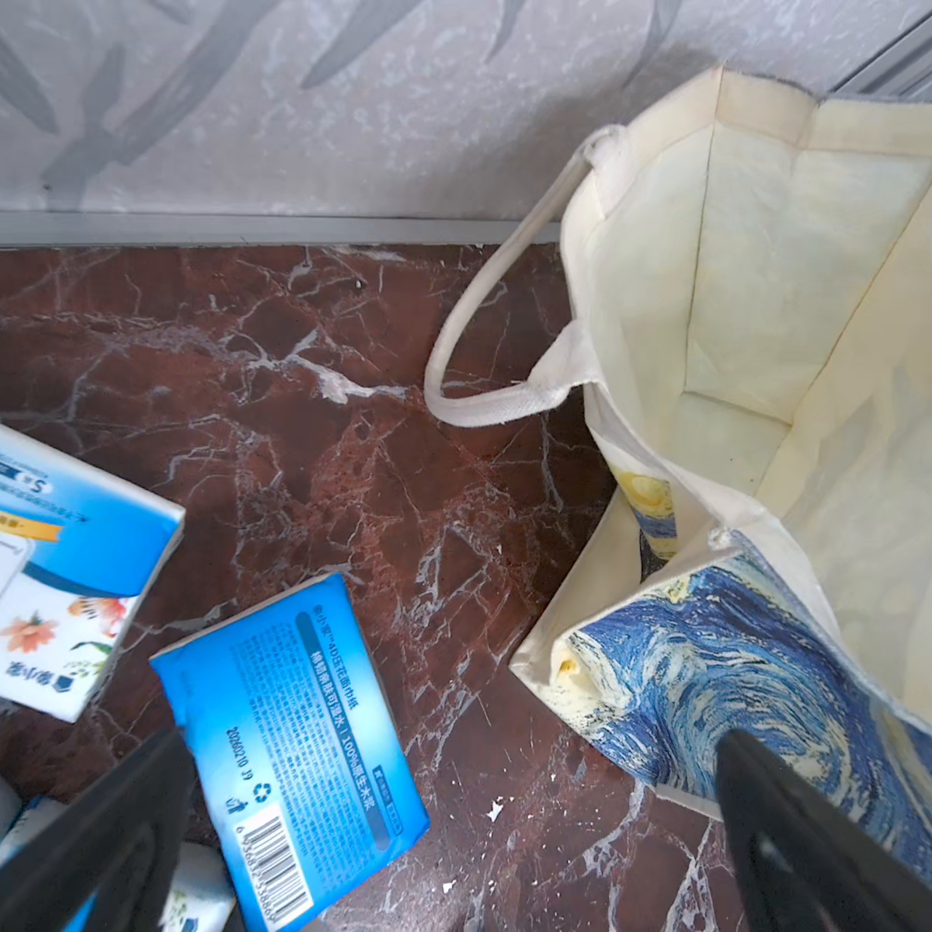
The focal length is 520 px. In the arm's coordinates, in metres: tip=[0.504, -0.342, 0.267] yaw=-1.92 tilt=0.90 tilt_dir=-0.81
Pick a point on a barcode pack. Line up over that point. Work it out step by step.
Barcode pack: at (288, 742)
Spot straight below the gripper: (273, 687)
Error right in the image ≈ 0.009 m
Error up in the image ≈ -0.022 m
Image right, in the arm's axes = (cos(yaw), sin(yaw)) = (cos(-1.92), sin(-1.92)) = (-0.342, -0.940)
Image up, in the arm's axes = (-sin(yaw), cos(yaw)) = (0.940, -0.342)
Move = error right × image right + error up × image up = 0.009 × (-0.342, -0.940) + (-0.022) × (0.940, -0.342) = (-0.024, -0.001) m
Goal = tip + move = (0.504, -0.342) + (-0.024, -0.001) = (0.480, -0.343) m
Distance to move = √((-0.024)² + (-0.001)²) = 0.024 m
Lined up to begin with (within 0.02 m)? 0.024 ≥ 0.02, so no
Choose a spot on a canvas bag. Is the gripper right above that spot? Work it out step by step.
Canvas bag: at (845, 323)
Spot straight below the gripper: (273, 687)
Error right in the image ≈ 0.370 m
Error up in the image ≈ 0.231 m
Image right, in the arm's axes = (cos(yaw), sin(yaw)) = (cos(-1.92), sin(-1.92)) = (-0.342, -0.940)
Image up, in the arm's axes = (-sin(yaw), cos(yaw)) = (0.940, -0.342)
Move = error right × image right + error up × image up = 0.370 × (-0.342, -0.940) + 0.231 × (0.940, -0.342) = (0.091, -0.427) m
Goal = tip + move = (0.504, -0.342) + (0.091, -0.427) = (0.595, -0.769) m
Distance to move = √(0.091² + (-0.427)²) = 0.437 m
Lined up (within 0.02 m)? 0.437 ≥ 0.02, so no
